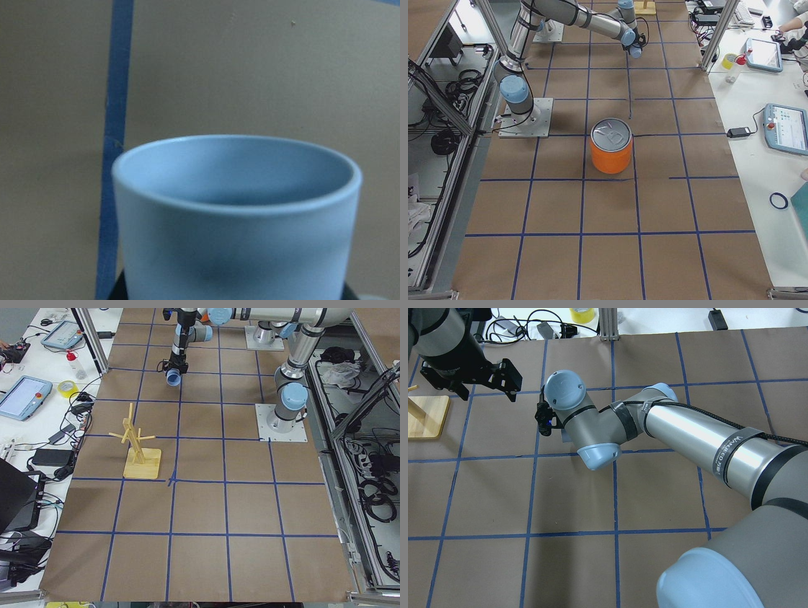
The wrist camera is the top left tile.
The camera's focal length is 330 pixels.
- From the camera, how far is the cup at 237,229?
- Looks like 4 inches.
